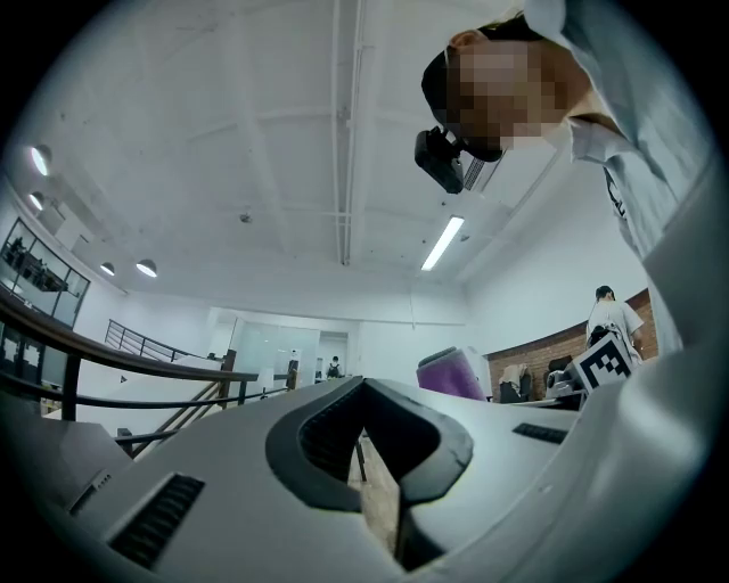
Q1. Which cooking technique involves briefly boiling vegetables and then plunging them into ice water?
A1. Blanching

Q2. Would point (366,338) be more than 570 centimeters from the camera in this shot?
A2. Nope

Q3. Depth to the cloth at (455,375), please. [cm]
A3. 17 centimeters

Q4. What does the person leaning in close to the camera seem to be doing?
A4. Handling or operating a gripper device

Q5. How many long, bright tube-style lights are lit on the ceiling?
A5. There is one long tube-style light lit.

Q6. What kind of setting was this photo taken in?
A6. It was taken in a large indoor space with white walls and a high white ceiling.

